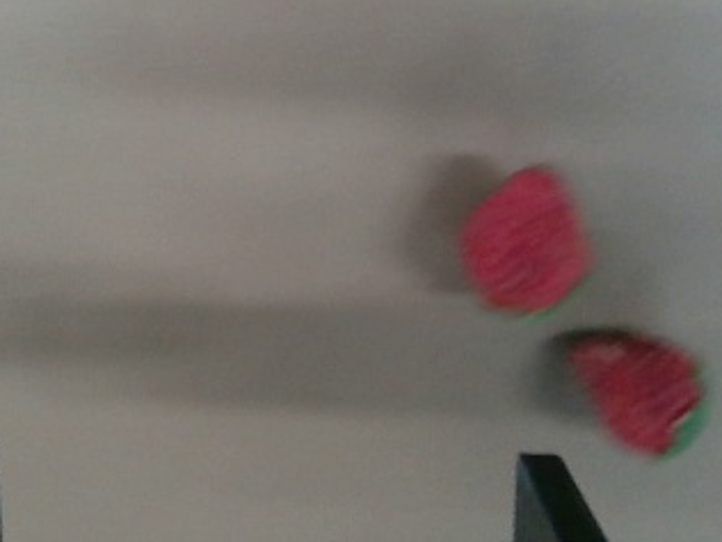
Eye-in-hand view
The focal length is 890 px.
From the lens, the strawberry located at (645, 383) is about 23.0 centimeters away.
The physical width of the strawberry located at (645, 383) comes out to 3.1 centimeters.
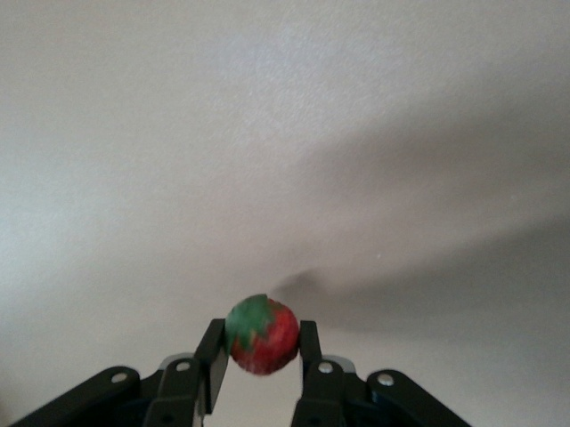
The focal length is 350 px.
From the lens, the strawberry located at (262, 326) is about 13.9 centimeters away.
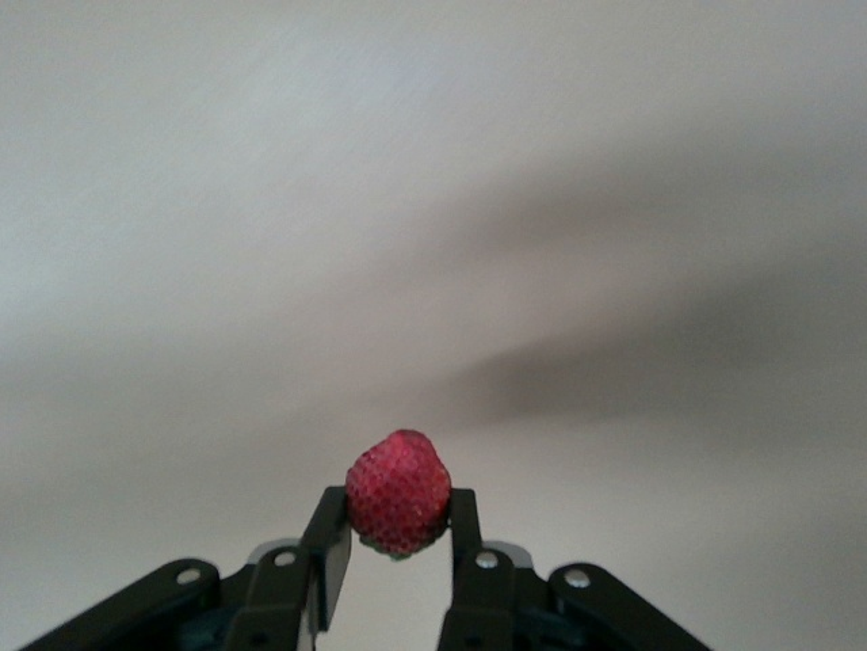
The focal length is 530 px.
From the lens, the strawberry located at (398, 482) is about 14.6 centimeters away.
